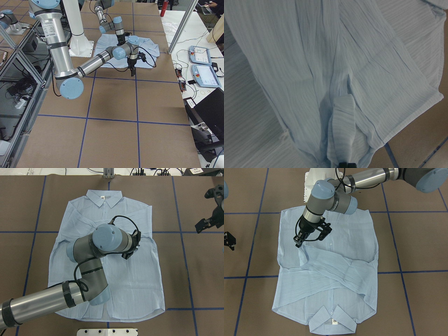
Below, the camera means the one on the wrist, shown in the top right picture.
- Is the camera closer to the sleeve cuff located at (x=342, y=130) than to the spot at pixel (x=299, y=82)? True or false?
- true
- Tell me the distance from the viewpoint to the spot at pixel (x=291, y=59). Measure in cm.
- Looks like 19.6 centimetres.
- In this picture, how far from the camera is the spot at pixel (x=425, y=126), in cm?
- It's 36.6 centimetres away.
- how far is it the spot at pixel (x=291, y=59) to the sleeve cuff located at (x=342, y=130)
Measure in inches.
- The distance is about 4.0 inches.
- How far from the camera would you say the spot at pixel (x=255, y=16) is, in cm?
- Roughly 17.0 centimetres from the viewpoint.
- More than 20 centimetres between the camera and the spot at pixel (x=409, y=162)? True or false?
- true
